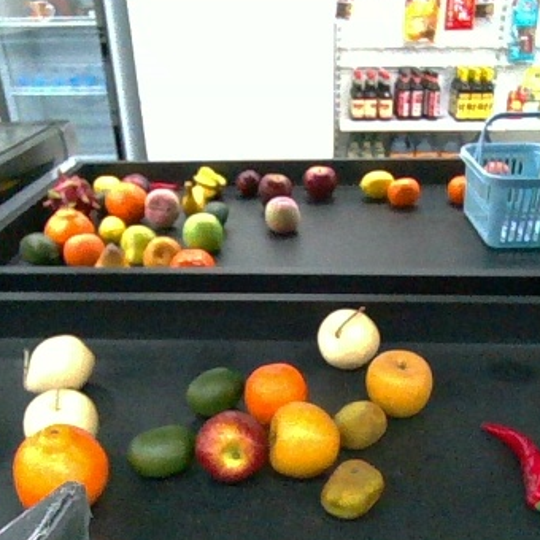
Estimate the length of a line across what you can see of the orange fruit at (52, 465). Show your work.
Actual span ≈ 9.5 cm
Edges: (12, 468), (107, 461)
Apparent span = √((107 − 12)² + (468 − 461)²) = 95 px
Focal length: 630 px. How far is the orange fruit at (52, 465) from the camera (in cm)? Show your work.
Depth = focal length × actual span / apparent span = 630 × 9.5 / 95 = 63.0 cm
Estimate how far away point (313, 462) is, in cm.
71.8
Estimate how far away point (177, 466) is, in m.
0.728
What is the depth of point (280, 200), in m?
1.642
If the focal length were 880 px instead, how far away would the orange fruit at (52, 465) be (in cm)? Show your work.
Depth = focal length × actual span / apparent span = 880 × 9.5 / 95 = 88.0 cm
